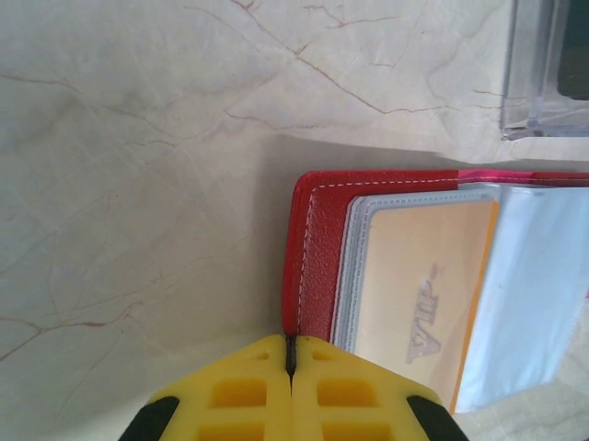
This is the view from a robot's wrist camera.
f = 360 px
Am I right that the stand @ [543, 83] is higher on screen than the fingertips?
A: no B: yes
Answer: B
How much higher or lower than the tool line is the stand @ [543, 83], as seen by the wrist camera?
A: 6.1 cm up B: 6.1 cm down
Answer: A
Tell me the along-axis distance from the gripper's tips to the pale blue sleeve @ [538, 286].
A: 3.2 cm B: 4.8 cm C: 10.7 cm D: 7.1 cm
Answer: B
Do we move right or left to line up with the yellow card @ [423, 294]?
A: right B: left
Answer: A
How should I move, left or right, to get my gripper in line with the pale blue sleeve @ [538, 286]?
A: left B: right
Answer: B
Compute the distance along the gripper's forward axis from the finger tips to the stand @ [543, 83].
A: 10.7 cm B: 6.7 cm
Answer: B
